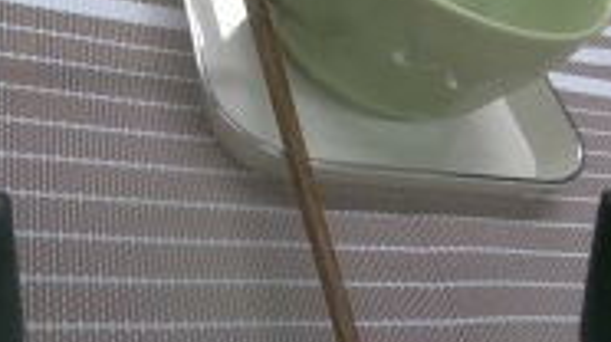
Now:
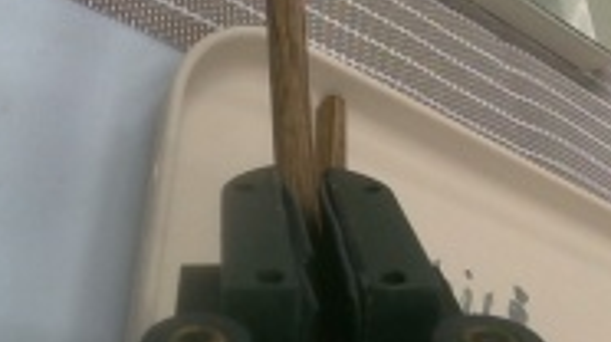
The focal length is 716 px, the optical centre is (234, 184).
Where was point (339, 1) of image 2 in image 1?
[172, 289]
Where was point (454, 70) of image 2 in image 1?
[350, 298]
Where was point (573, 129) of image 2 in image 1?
[527, 291]
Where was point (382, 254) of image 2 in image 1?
out of view
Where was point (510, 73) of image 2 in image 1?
[427, 258]
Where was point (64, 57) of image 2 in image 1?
out of view
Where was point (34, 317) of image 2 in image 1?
out of view
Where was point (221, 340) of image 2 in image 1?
on the gripper
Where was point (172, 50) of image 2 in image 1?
out of view
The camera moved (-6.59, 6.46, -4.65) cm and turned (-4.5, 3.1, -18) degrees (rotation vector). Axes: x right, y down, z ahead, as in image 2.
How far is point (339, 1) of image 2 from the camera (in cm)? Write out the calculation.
In image 1: (172, 289)
Lens distortion: small
Corrected for the turn = (172, 289) rotated by (4.5, -3.1, 18) degrees = (113, 203)
Shift in x = 113 - 339 = -226 px
Pixels from centre = 113 - 234 = -121 px
Depth = (focal length * move right - pixels from centre * move ahead) / shift = (716 * (-6.59) - (-121) * (-4.65)) / (-226) = (-4718.44 - 562.65) / (-226) = -5281.09 / (-226) = 23.4 cm
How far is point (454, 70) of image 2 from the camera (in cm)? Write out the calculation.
In image 1: (350, 298)
Lens distortion: small
Corrected for the turn = (350, 298) rotated by (4.5, -3.1, 18) degrees = (279, 265)
Shift in y = 265 - 70 = 195 px
Pixels from centre = 265 - 184 = 81 px
Depth = (focal length * move down - pixels from centre * move ahead) / shift = (716 * 6.46 - 81 * (-4.65)) / 195 = (4625.36 - (-376.65)) / 195 = 5002.01 / 195 = 25.7 cm
